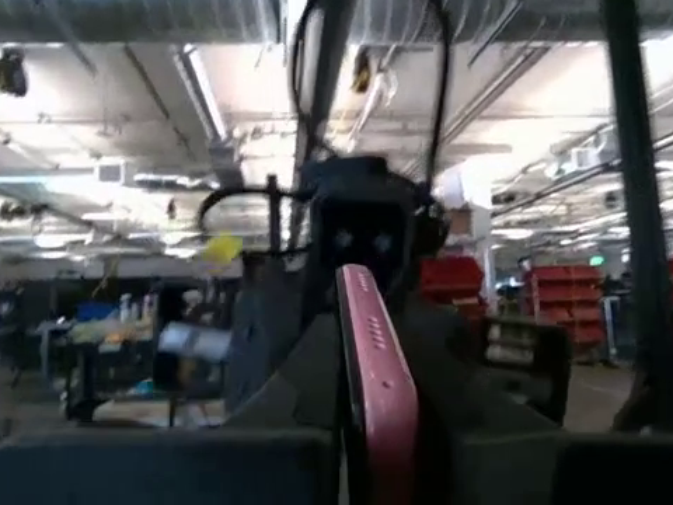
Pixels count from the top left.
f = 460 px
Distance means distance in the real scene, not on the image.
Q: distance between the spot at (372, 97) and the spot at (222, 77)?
1221 millimeters

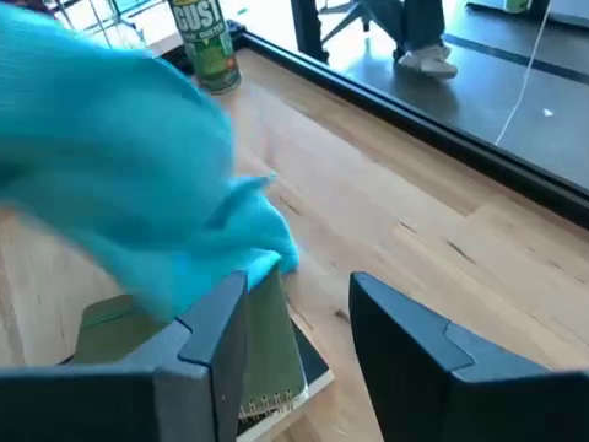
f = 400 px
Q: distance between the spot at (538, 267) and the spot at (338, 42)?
2238 millimeters

